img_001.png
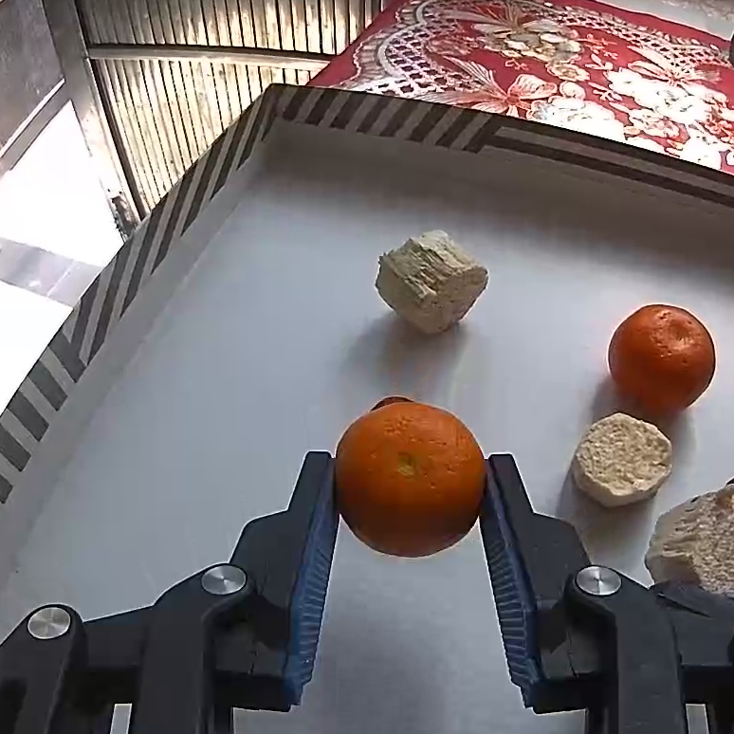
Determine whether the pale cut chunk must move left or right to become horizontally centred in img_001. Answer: left
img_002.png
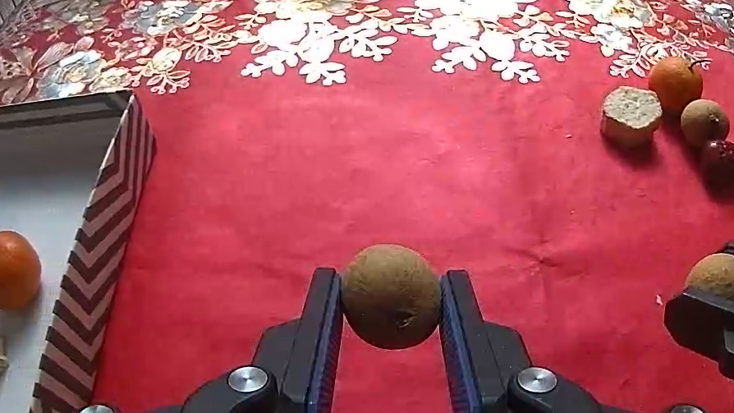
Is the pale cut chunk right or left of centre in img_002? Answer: right
